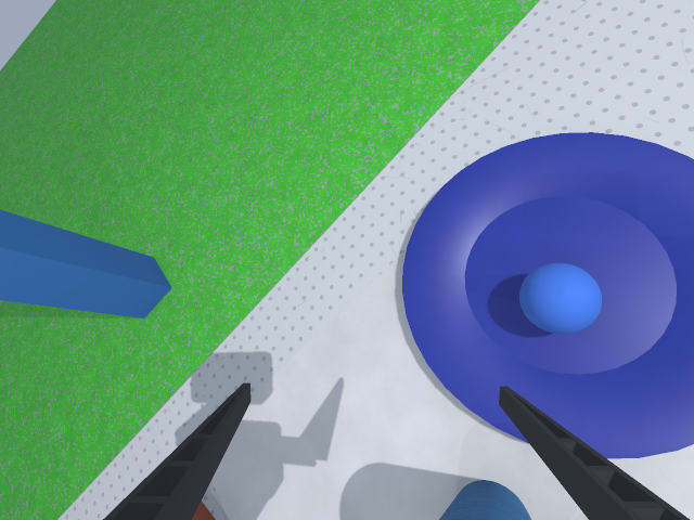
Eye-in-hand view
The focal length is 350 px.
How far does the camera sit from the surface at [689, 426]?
It's about 8.4 in away.
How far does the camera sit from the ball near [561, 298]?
It's about 8.7 in away.
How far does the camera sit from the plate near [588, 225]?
It's about 10.7 in away.
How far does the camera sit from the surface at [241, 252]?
It's about 59.0 in away.
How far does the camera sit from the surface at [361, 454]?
It's about 11.5 in away.
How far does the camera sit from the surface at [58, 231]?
It's about 51.3 in away.
